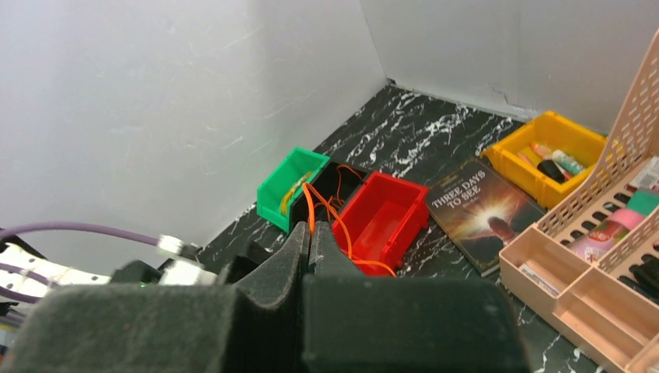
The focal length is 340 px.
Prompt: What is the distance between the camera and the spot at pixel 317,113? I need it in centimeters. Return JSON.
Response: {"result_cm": 92.6}

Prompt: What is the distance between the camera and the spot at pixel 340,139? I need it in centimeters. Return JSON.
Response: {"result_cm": 89.9}

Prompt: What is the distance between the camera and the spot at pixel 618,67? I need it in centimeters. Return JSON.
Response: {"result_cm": 52.2}

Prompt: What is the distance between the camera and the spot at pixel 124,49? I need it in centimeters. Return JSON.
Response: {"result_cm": 62.0}

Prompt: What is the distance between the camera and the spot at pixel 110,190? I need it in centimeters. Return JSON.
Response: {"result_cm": 70.9}

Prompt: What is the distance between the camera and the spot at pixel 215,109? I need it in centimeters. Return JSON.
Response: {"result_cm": 76.4}

